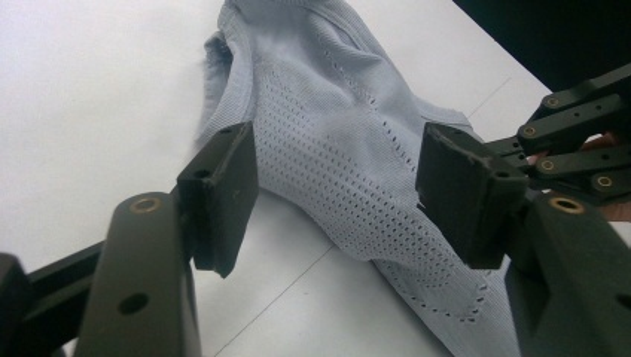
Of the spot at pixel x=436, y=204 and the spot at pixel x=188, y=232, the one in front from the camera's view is the spot at pixel x=188, y=232.
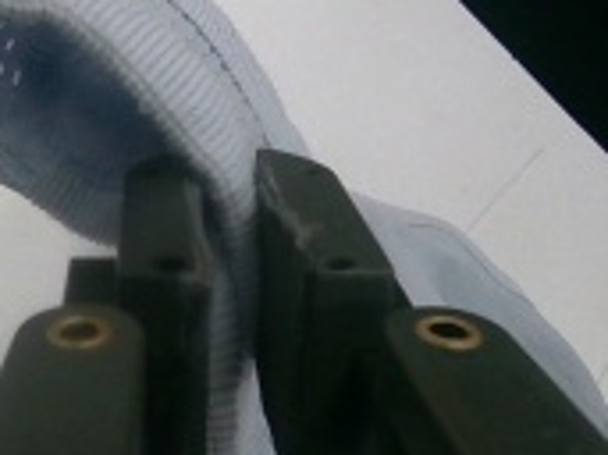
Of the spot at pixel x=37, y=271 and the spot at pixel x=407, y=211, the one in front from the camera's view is the spot at pixel x=37, y=271.
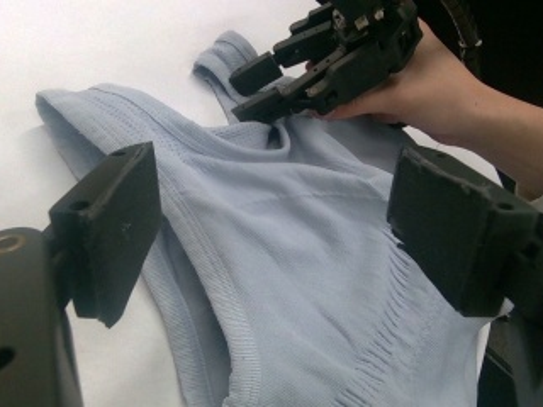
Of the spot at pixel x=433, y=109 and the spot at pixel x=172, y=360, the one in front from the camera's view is the spot at pixel x=172, y=360.
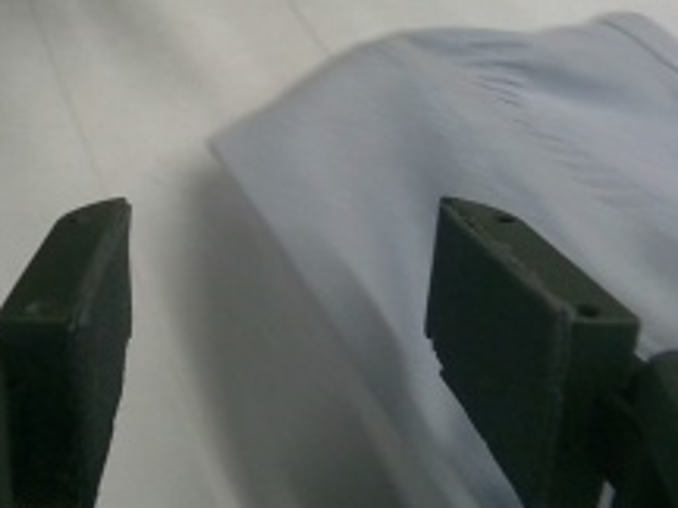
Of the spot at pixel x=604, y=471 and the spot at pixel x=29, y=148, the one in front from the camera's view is the spot at pixel x=604, y=471.
